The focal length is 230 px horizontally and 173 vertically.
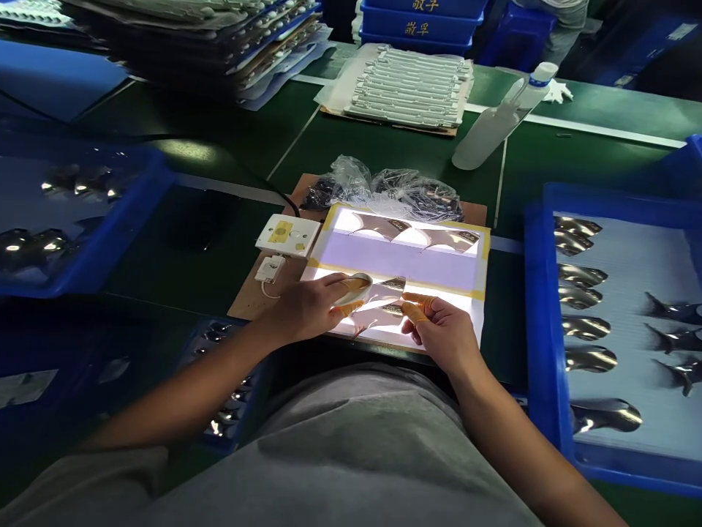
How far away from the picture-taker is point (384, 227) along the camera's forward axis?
0.403 metres

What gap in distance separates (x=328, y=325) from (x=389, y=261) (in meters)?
0.183

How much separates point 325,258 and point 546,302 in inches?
14.20

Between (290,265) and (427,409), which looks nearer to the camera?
(427,409)

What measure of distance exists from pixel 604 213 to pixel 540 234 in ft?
0.707

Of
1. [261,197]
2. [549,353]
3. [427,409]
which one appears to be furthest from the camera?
[261,197]

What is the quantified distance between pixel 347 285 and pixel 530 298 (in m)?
0.331

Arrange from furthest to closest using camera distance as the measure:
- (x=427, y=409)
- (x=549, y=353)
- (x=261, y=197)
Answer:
(x=261, y=197) > (x=549, y=353) > (x=427, y=409)

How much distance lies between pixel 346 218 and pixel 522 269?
35.5 centimetres

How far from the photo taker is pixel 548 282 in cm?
35.8

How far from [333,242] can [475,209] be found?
12.11 inches

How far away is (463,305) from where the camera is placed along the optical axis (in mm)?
369

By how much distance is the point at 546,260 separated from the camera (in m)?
0.369

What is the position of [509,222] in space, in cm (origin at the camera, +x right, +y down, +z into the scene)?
(33.5, -11.4, 48.5)

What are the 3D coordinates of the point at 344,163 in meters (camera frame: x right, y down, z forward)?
(-0.011, -0.233, 0.406)

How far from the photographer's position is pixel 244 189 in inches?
18.56

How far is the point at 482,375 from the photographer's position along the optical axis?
0.252 metres

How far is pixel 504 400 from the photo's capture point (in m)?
0.245

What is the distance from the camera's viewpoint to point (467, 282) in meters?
0.386

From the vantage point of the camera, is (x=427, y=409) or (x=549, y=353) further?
(x=549, y=353)

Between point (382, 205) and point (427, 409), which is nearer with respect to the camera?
point (427, 409)

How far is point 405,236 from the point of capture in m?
0.409

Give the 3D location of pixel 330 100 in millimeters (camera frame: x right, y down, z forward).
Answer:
(-52, -566, 603)
